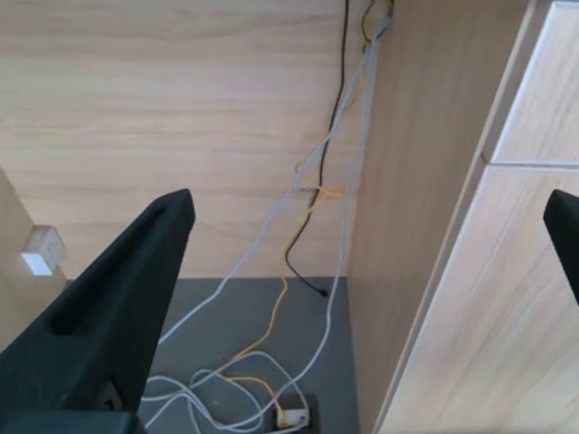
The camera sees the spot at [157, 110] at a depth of 0.903 m.
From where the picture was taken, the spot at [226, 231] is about 1.127 m away.
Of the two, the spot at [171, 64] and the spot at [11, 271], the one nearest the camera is the spot at [171, 64].
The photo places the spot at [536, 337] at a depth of 0.528 m.
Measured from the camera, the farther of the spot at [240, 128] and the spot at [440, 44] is the spot at [240, 128].
